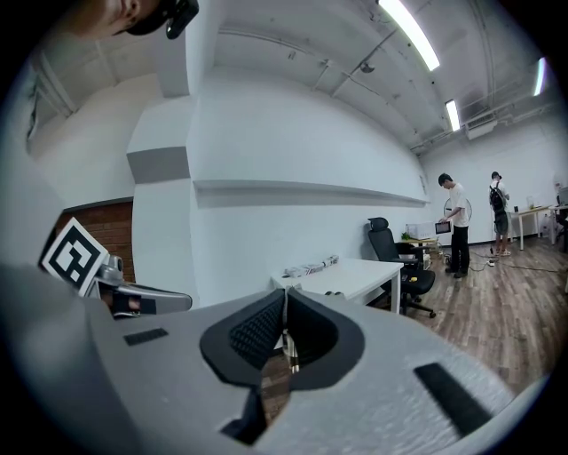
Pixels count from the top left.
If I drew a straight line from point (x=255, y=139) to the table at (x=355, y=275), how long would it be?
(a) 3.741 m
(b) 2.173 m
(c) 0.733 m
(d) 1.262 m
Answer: d
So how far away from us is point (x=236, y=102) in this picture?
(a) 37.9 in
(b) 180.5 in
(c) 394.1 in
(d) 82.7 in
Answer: a
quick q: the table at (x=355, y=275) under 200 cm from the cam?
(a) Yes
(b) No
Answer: a
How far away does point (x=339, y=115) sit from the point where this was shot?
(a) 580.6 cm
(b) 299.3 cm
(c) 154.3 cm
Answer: c
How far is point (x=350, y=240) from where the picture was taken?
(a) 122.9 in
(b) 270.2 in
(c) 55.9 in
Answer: c
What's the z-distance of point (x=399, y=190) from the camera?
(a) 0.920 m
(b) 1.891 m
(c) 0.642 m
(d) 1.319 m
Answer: b
